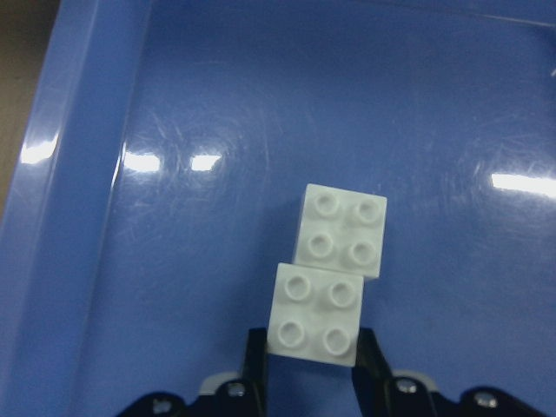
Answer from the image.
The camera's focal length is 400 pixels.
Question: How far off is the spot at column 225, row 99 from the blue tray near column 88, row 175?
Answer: ~68 mm

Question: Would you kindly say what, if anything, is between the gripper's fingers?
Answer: A pale toy brick with four studs is between the gripper's fingers.

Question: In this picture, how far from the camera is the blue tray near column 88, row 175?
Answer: ~158 mm

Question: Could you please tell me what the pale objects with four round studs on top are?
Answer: Toy building bricks

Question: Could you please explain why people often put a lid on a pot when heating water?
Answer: A lid keeps heat and steam in, so the water boils sooner and uses less energy.

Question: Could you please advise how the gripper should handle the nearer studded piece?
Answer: Grip it by its opposite sides with gentle, even pressure and lift it straight up, away from the piece beside it.

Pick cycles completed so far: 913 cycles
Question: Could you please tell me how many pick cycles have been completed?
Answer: 913 cycles

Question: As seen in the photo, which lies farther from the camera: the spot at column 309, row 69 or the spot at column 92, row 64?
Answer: the spot at column 309, row 69

